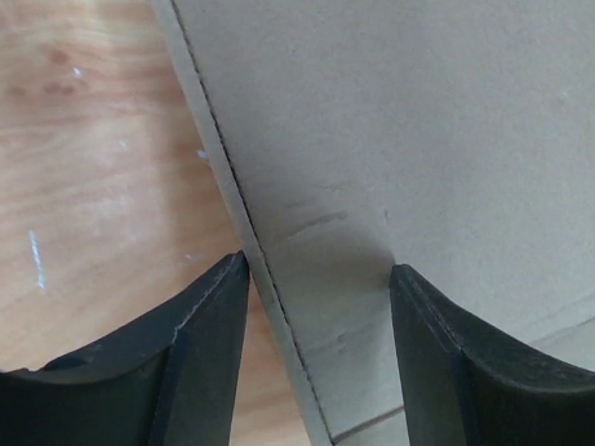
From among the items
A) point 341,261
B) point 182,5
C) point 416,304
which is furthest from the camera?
point 341,261

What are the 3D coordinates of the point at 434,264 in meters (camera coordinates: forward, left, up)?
(0.176, -0.048, -0.015)

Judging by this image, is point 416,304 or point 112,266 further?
point 112,266

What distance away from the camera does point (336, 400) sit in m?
0.18

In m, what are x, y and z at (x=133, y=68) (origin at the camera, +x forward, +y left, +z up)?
(0.181, 0.058, 0.055)

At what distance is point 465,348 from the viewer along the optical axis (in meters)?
0.08

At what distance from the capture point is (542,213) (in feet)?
0.58

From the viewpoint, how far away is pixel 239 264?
0.455ft

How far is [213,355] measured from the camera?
0.10 m

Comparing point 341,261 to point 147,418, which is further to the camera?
point 341,261

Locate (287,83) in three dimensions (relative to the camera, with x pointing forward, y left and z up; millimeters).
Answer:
(155, 3, 43)

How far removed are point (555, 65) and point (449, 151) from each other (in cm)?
4.8

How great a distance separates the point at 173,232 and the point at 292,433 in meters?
0.10

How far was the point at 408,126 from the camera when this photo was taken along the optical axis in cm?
16.4

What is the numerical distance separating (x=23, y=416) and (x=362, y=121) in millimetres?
133

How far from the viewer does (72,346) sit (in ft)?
0.64

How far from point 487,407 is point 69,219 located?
165 millimetres

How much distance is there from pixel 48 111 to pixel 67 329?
0.08 metres

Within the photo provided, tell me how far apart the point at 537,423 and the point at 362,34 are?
0.13 meters

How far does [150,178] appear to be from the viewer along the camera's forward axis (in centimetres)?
18.9

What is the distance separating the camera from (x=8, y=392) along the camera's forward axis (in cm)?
4.4

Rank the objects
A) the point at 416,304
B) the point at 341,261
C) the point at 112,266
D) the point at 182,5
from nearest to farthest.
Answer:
the point at 416,304 → the point at 182,5 → the point at 341,261 → the point at 112,266

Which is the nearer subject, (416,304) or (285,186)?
(416,304)
